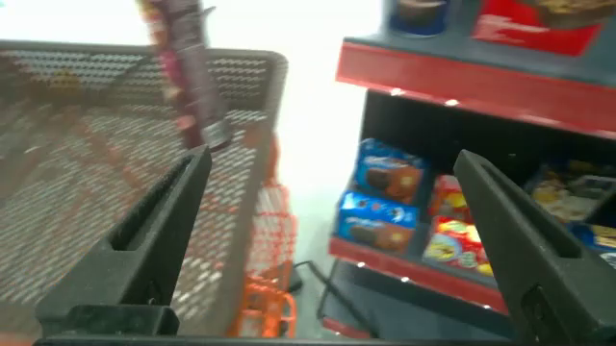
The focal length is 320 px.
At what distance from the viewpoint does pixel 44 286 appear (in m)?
0.29

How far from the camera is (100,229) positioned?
0.34 metres

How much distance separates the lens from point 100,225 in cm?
34.0

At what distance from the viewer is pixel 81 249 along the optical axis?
32.0 cm

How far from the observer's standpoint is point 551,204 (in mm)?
603
